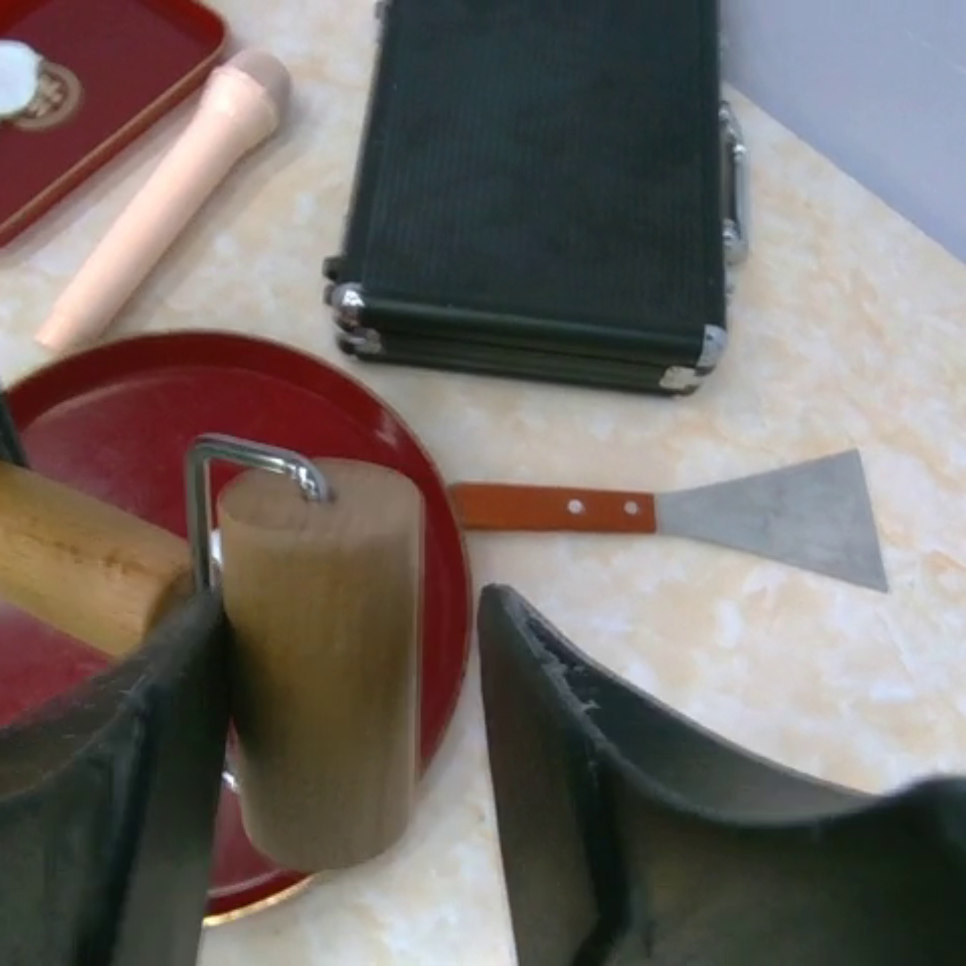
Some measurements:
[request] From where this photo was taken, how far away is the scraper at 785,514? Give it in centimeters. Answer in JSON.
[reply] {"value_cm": 47.7}
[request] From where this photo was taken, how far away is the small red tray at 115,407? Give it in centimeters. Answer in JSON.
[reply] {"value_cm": 49.0}
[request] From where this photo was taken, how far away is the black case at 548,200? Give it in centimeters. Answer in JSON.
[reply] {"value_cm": 47.3}
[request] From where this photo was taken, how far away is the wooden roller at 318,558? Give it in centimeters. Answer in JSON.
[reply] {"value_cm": 11.6}
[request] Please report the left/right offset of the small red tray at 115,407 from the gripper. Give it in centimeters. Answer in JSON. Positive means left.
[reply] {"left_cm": 14.5}
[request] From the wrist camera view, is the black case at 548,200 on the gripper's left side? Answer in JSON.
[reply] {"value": false}
